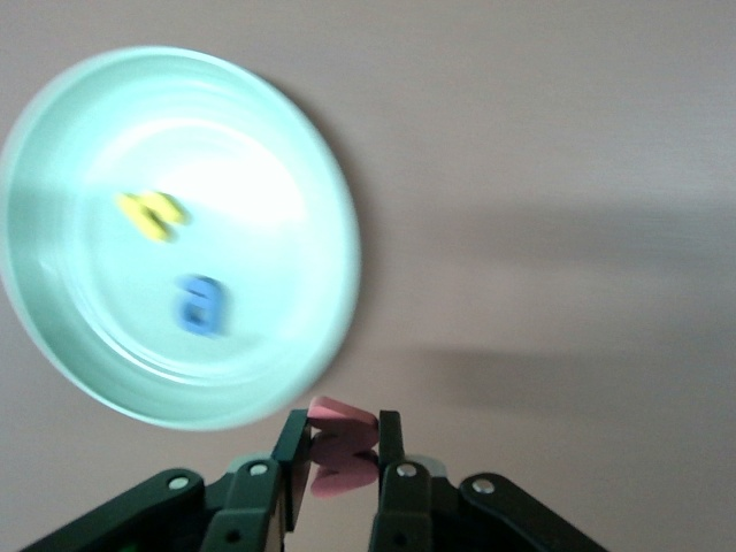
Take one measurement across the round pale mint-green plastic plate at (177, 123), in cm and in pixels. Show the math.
Actual size: about 19.8 cm
Edges: (179, 50), (179, 428)
Size in the image = 428 - 50 = 378 px
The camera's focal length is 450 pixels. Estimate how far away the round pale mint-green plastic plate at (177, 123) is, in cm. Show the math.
Distance = focal length * actual size / size in the image = 450 * 19.8 / 378 = 23.6 cm
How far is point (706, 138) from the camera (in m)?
0.211
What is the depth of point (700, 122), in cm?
21.0
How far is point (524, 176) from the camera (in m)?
0.225
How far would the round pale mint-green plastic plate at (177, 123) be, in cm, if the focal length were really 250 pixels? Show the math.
Distance = focal length * actual size / size in the image = 250 * 19.8 / 378 = 13.1 cm
